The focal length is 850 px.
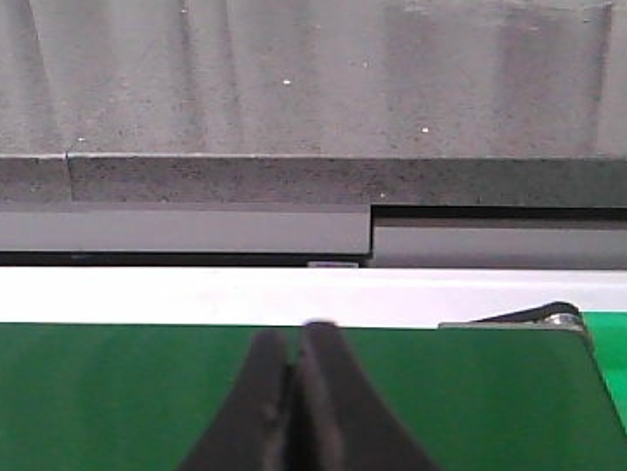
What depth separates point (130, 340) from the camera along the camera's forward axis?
0.465 metres

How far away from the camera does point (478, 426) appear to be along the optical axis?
40.2 cm

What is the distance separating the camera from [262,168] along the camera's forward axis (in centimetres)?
61.7

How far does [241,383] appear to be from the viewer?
3.83 inches

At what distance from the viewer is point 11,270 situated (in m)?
0.675

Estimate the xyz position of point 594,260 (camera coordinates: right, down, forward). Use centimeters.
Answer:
(21.2, 1.8, 64.9)

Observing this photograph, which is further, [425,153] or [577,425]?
[425,153]

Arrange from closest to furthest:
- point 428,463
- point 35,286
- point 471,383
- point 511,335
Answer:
point 428,463 < point 471,383 < point 511,335 < point 35,286

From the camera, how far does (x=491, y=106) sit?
695 millimetres

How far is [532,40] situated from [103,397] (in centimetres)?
61.9

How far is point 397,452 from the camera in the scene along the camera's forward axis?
0.273ft

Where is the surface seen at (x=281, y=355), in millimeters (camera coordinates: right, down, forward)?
(-4, 14, 104)

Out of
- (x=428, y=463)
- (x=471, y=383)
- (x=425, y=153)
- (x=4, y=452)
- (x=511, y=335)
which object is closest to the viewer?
(x=428, y=463)

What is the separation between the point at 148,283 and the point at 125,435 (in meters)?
0.258

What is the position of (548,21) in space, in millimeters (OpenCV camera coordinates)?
(260, -237, 930)

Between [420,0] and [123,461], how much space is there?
0.796m

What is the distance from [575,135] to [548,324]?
0.714 feet

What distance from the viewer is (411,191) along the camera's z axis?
0.617m

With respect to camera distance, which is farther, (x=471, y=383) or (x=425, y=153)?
(x=425, y=153)

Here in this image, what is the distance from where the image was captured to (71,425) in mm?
411

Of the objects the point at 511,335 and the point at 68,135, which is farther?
the point at 68,135

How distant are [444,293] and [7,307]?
32.0 centimetres

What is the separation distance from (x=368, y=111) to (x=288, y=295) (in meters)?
0.170
